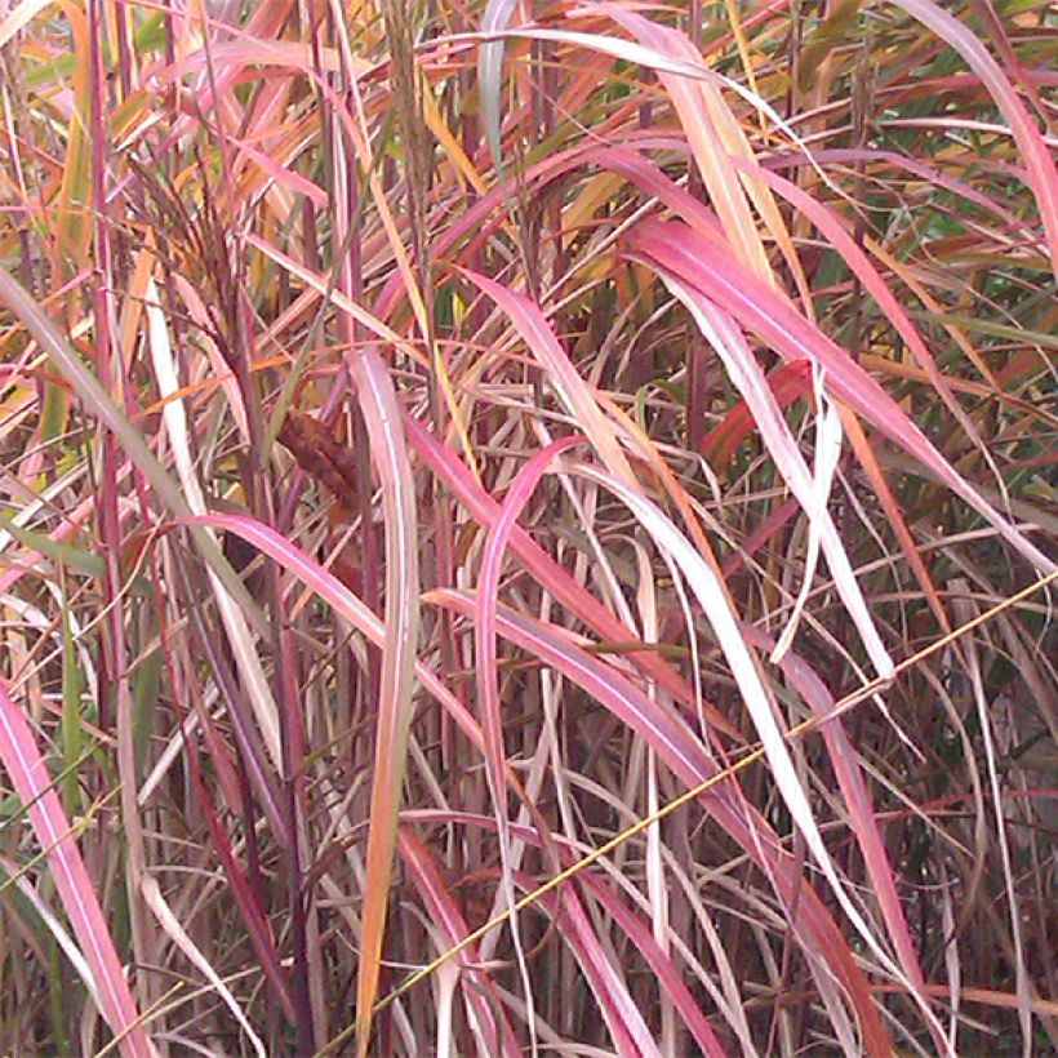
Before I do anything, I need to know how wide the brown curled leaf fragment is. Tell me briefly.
The brown curled leaf fragment is roughly 0.03 m across.
